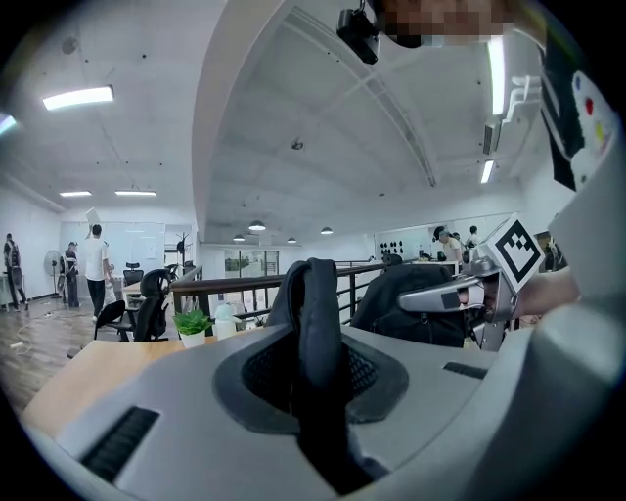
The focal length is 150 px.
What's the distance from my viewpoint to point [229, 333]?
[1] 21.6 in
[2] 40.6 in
1
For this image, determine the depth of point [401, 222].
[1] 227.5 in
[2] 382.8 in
1
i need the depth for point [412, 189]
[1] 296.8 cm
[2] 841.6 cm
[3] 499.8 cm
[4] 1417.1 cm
3
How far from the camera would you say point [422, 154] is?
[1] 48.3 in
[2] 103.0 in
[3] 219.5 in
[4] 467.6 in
2
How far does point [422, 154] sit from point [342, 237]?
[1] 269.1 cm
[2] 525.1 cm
2
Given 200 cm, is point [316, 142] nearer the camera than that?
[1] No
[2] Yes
1
